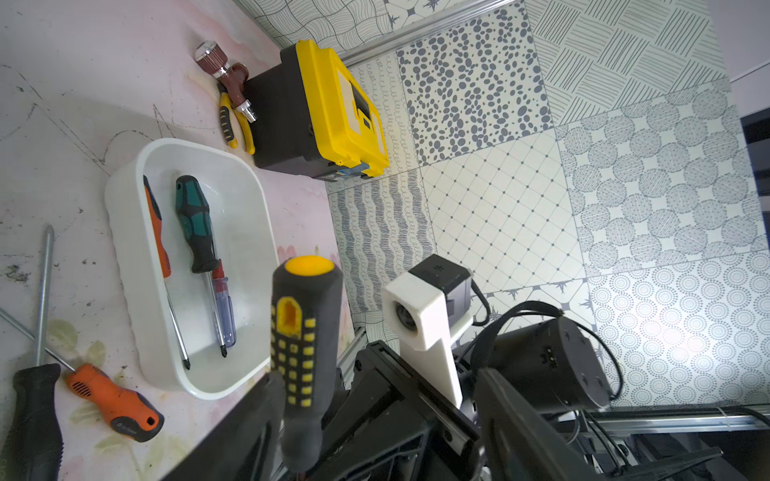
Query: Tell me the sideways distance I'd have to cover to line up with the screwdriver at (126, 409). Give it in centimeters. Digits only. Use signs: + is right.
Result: -21.2
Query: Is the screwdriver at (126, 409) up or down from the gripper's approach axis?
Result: down
